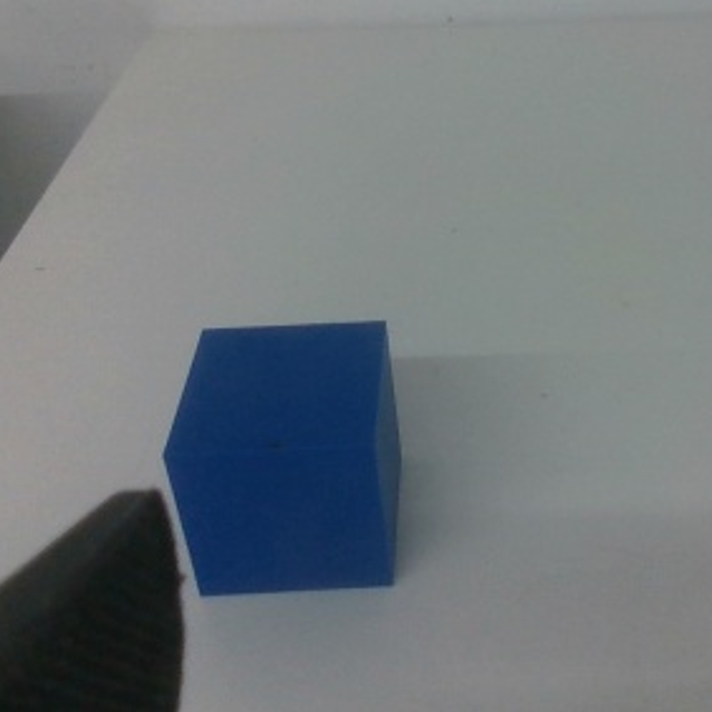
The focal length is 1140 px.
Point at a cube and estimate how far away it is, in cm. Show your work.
Location: (289, 455)
Endpoints: (275, 325), (289, 593)
Apparent span = √((289 − 275)² + (593 − 325)²) = 268 px
Actual span ≈ 6.9 cm
Depth = focal length × actual span ÷ apparent span = 1140 × 6.9 ÷ 268 = 29.4 cm
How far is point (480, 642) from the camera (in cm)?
28.3
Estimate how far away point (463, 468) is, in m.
0.33
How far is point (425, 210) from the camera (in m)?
0.46
